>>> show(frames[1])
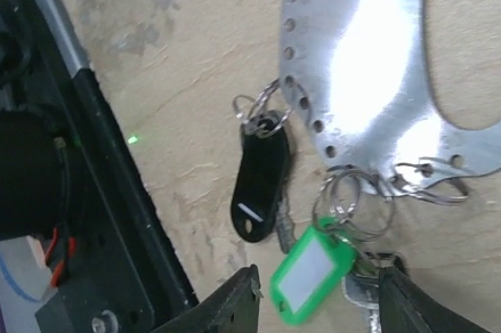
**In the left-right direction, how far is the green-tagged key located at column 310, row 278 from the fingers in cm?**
Best guess: 0.4 cm left.

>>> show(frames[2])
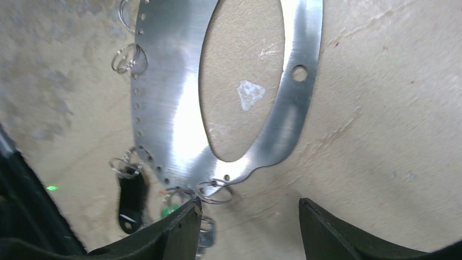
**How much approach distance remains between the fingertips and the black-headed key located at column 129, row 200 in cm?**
2.2 cm in the pointing direction.

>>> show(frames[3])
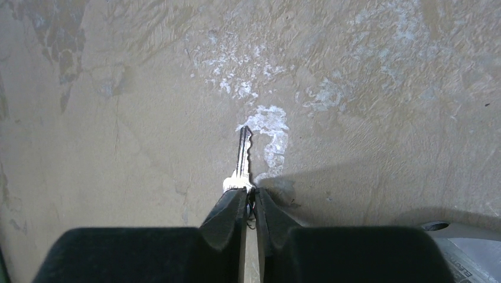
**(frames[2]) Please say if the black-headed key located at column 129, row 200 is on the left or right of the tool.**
It's left for the black-headed key located at column 129, row 200.

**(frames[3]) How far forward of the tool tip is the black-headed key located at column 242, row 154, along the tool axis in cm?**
It's 2.0 cm.

